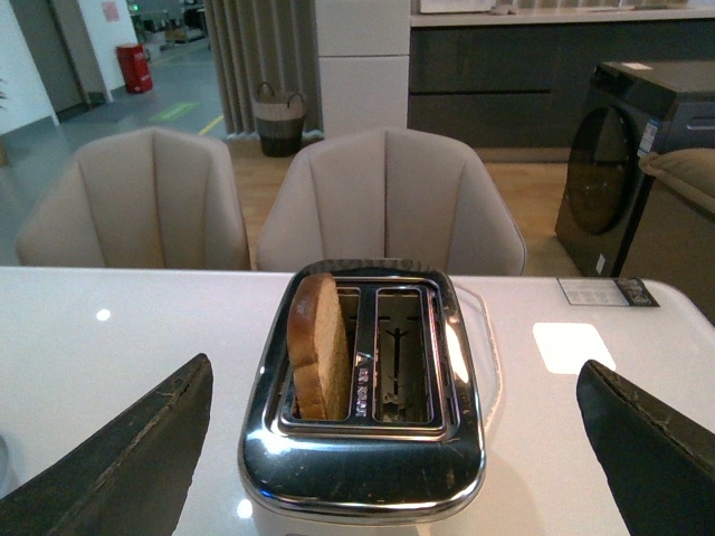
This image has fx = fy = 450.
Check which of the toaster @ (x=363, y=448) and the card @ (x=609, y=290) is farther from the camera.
card
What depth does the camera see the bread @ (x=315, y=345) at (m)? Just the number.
0.292
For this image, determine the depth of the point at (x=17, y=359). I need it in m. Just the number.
0.610
